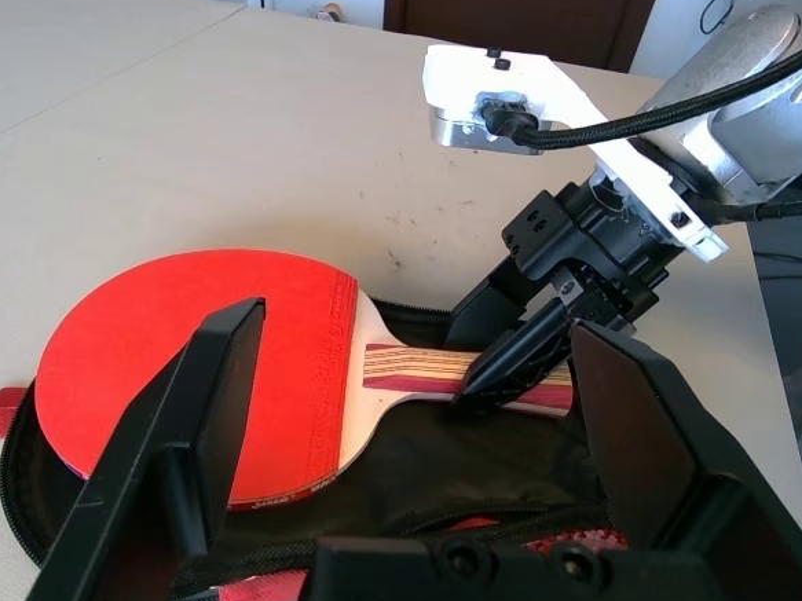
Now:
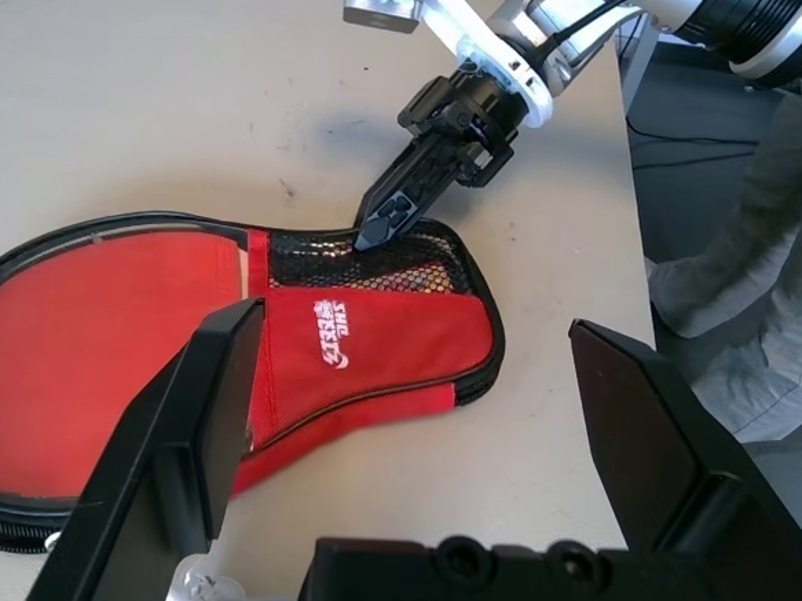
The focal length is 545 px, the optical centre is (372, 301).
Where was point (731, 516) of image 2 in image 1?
on the gripper
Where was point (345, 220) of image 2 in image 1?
[449, 301]
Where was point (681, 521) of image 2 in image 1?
on the gripper
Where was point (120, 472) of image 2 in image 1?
on the gripper
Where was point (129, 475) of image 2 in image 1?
on the gripper
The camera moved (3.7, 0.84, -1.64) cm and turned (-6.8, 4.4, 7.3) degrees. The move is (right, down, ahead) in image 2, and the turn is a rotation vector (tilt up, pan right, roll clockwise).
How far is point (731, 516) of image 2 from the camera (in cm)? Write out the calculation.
Same point in image 1: it moves with the camera, so can't triangulate
Depth by eye ≈ 7.7 cm
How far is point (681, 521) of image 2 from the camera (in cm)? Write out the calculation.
Same point in image 1: it moves with the camera, so can't triangulate
Depth by eye ≈ 8.2 cm
